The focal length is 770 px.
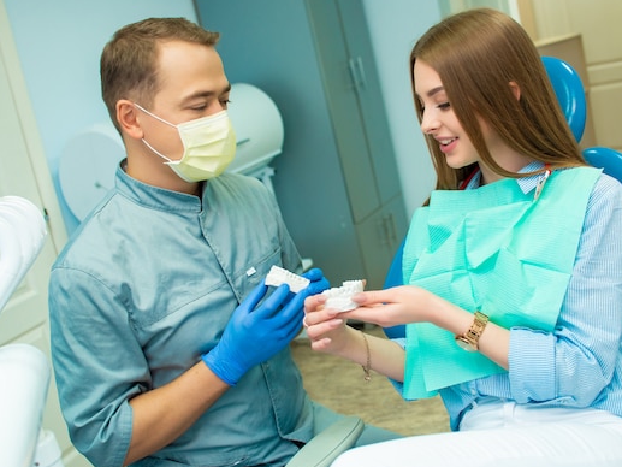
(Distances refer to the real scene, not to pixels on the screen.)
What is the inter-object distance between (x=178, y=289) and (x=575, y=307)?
679mm

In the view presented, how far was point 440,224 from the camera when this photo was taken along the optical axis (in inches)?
56.4

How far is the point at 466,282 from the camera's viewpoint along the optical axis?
53.2 inches

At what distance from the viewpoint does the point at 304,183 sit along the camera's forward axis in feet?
12.7

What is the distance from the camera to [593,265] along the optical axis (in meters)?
1.23

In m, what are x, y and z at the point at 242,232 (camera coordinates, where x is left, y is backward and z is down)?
(0.13, -1.52, 0.00)

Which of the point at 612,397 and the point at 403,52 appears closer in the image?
the point at 612,397

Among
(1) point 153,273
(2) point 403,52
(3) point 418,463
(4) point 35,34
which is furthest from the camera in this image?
(2) point 403,52

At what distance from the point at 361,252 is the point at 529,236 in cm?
257

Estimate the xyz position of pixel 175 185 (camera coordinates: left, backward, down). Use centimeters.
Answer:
(26, -149, -9)

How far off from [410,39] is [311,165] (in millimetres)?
984

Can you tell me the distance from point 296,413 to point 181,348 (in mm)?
288

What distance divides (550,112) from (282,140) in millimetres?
2442

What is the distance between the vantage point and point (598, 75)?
5.31m

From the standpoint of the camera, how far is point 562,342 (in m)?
1.21

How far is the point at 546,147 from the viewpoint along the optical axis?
4.45 ft

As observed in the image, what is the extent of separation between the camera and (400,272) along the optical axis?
152 centimetres

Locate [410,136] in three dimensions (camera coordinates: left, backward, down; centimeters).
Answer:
(-56, -435, -55)

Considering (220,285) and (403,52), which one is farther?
(403,52)

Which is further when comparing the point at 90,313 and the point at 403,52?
the point at 403,52

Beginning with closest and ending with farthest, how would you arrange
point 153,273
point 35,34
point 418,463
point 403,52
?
point 418,463 → point 153,273 → point 35,34 → point 403,52

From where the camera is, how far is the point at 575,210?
125 centimetres

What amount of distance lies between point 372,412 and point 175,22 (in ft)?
6.44
